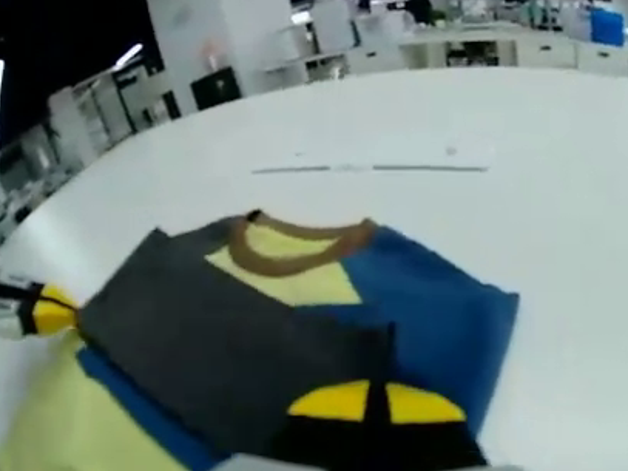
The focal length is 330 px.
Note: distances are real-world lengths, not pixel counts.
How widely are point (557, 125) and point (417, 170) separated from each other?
0.715 feet

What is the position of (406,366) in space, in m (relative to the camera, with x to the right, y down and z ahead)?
(0.042, 0.063, 0.142)

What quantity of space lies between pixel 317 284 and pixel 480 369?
0.386 ft

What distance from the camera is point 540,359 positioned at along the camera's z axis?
0.124 metres

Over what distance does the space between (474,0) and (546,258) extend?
19.061ft

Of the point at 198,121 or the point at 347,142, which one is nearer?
the point at 347,142

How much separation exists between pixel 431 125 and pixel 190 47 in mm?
3130

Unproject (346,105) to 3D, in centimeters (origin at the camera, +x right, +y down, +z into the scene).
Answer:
(5.6, -24.7, 58.4)

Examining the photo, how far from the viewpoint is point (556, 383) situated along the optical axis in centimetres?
11.0

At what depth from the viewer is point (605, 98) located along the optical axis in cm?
35.9

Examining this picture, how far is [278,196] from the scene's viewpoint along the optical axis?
34.8 cm

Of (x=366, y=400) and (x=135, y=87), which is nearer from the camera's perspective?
(x=366, y=400)

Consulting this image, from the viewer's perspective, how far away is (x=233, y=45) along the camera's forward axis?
247.5cm

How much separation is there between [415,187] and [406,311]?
0.147m

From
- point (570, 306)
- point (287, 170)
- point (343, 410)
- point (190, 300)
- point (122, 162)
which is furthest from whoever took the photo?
point (122, 162)

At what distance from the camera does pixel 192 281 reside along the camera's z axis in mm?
249

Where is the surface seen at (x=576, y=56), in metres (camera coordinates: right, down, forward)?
(1.549, -1.131, 1.274)

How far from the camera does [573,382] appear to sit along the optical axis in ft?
0.348

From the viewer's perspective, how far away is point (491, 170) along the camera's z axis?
0.270 meters

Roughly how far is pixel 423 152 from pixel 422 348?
0.821 ft

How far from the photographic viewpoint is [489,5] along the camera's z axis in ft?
12.307

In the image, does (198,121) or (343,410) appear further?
(198,121)

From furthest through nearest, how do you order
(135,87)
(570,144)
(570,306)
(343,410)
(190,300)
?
(135,87) > (570,144) > (190,300) > (570,306) > (343,410)
